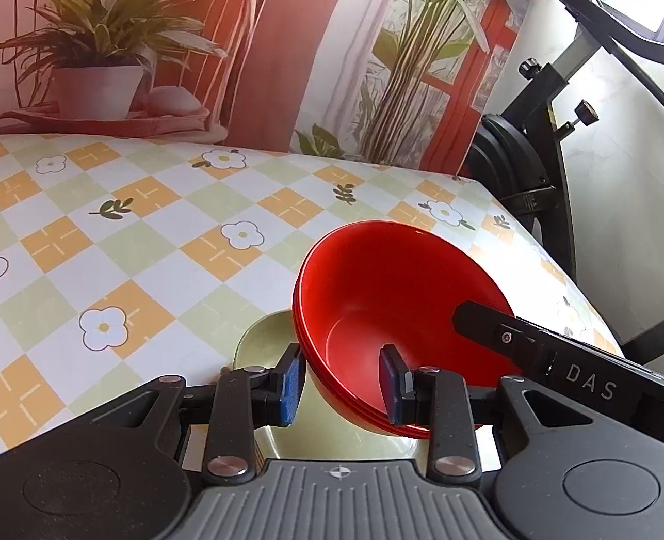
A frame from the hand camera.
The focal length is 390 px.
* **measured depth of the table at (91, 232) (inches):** 12.1
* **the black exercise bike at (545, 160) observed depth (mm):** 729
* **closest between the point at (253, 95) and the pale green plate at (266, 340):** pale green plate at (266, 340)
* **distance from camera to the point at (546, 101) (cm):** 69.4
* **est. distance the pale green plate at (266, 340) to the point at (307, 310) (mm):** 103
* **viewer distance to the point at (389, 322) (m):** 0.208
